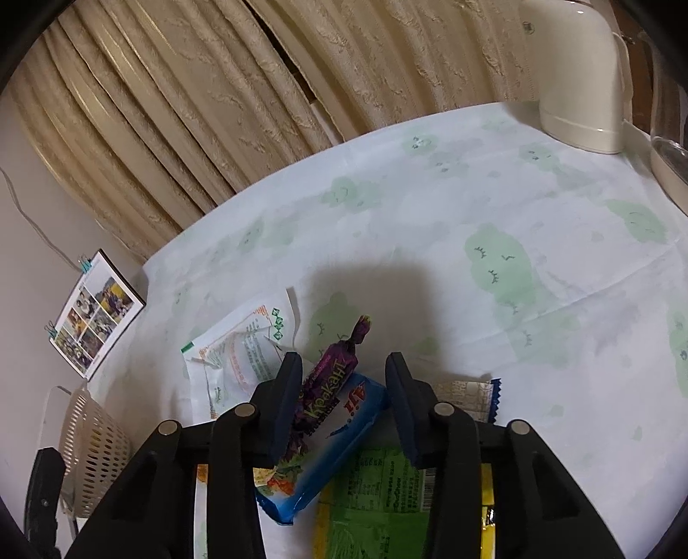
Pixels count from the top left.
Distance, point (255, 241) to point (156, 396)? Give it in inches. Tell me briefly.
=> The direct distance between point (255, 241) and point (156, 396) works out to 9 inches.
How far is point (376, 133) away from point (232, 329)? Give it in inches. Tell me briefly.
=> The 3D distance between point (376, 133) and point (232, 329) comes to 11 inches.
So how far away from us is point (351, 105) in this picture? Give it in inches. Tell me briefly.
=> The estimated depth of point (351, 105) from the camera is 24 inches.
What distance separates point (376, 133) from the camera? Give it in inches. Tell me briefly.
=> Seen from the camera, point (376, 133) lies at a depth of 12 inches.
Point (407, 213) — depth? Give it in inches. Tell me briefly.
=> The distance between the lens and point (407, 213) is 8 inches.
